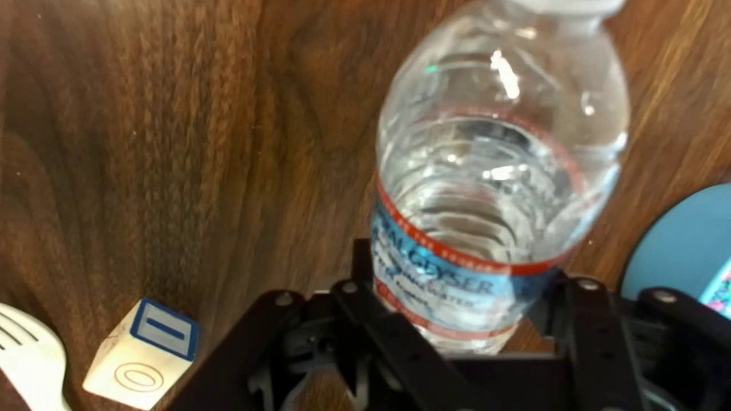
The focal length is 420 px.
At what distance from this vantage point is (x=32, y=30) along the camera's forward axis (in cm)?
14.1

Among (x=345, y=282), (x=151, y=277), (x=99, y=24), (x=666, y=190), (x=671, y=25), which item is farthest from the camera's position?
(x=666, y=190)

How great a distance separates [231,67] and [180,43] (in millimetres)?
19

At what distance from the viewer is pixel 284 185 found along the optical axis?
19.1 cm

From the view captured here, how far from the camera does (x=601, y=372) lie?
0.081 m

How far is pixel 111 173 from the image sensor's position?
0.549ft

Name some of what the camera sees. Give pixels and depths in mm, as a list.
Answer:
- pale fork (34,354): 182 mm
- letter block (143,357): 170 mm

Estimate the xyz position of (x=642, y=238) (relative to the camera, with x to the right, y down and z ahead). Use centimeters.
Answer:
(18.4, 2.0, 28.1)

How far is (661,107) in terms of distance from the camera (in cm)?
23.9

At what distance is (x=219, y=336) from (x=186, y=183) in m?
0.084

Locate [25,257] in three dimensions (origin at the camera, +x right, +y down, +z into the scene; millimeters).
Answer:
(-139, 20, 171)

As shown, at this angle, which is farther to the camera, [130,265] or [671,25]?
[671,25]

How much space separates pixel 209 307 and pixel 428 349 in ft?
0.483

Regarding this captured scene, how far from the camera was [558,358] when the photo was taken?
0.317 ft

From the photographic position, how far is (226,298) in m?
0.206

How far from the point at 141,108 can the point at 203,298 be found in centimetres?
9.2

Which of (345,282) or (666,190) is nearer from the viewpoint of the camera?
(345,282)

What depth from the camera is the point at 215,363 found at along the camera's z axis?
0.301ft
